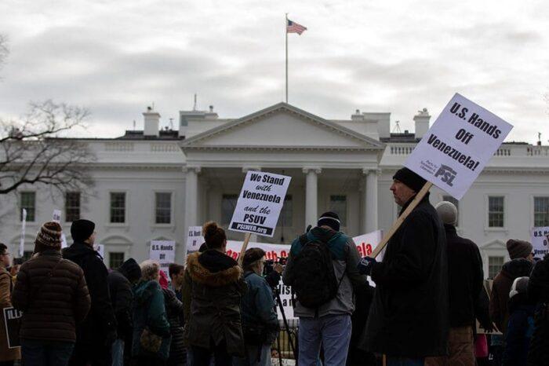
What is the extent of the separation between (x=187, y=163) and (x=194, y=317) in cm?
4417

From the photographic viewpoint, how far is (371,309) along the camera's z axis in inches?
261

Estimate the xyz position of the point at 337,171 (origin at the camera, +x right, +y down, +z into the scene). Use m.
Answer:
(3.57, -0.64, 53.56)

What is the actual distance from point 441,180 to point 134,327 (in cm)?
477

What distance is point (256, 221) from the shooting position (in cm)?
1201

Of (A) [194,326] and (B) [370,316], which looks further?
(A) [194,326]

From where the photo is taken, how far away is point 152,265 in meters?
10.8

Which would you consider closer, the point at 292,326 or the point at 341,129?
the point at 292,326

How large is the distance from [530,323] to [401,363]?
125 inches

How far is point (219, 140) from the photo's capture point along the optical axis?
52875 mm

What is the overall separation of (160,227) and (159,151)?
15.3 feet

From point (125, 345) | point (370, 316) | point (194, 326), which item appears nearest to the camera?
point (370, 316)

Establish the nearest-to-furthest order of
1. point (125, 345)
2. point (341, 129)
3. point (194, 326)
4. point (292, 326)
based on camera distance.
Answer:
point (194, 326) → point (125, 345) → point (292, 326) → point (341, 129)

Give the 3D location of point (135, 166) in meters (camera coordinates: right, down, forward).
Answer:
(-8.23, -0.95, 55.97)

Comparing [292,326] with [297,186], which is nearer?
[292,326]

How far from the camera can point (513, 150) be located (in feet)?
188

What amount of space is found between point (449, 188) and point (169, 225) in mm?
48973

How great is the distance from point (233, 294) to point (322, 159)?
145 feet

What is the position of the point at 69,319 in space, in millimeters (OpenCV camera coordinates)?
(-1787, 1185, 8250)

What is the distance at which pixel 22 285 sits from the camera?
8234 millimetres

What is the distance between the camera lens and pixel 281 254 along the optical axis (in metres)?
16.0

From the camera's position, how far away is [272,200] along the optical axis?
12.0 m

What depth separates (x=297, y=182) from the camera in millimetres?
56125
